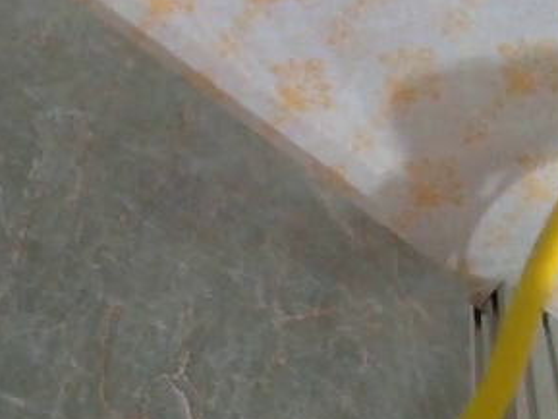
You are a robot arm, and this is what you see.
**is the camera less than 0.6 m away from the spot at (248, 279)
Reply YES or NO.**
YES

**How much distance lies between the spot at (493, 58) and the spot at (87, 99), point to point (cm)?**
I get 32.6 cm.

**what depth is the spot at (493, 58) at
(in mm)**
Depth: 614 mm.

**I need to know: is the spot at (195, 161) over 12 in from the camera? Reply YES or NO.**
YES

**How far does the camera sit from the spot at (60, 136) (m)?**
Somewhere near 0.431 m.

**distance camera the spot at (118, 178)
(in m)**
I'd estimate 0.433 m.

